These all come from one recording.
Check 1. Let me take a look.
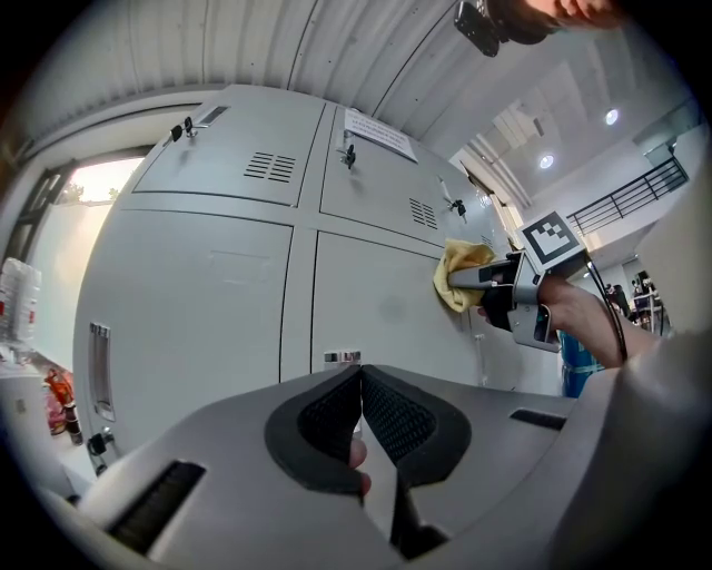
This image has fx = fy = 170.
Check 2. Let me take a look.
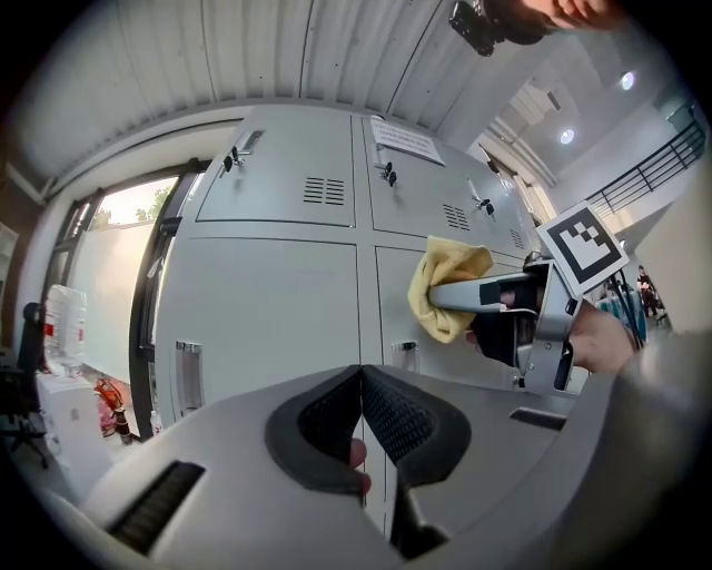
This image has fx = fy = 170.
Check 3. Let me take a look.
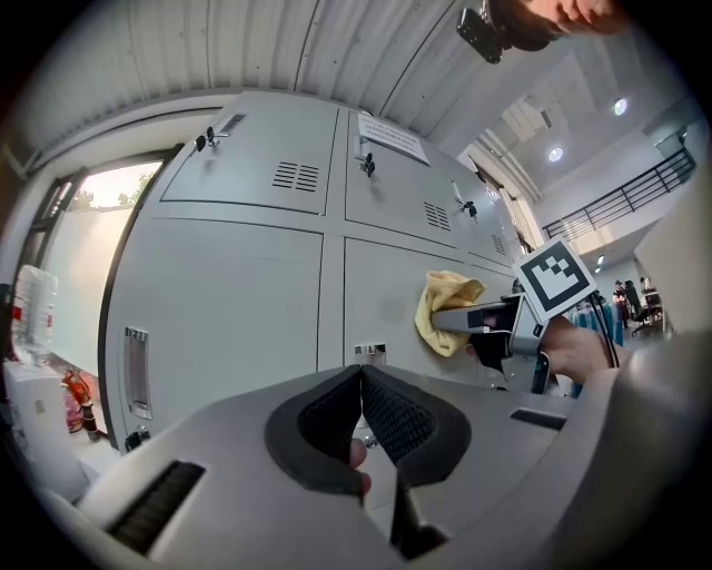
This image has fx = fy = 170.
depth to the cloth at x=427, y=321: 0.22 m
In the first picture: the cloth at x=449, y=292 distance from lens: 0.24 m
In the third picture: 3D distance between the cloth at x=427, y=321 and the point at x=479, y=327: 0.08 m
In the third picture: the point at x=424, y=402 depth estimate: 0.06 m
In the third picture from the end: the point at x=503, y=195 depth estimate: 3.89 m
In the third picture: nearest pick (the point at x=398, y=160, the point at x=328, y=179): the point at x=328, y=179
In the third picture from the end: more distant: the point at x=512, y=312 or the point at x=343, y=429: the point at x=512, y=312
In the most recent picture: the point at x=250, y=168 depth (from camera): 0.21 m
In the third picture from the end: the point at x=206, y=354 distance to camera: 0.12 m
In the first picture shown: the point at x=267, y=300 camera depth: 0.16 m
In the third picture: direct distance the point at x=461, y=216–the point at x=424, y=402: 0.46 m
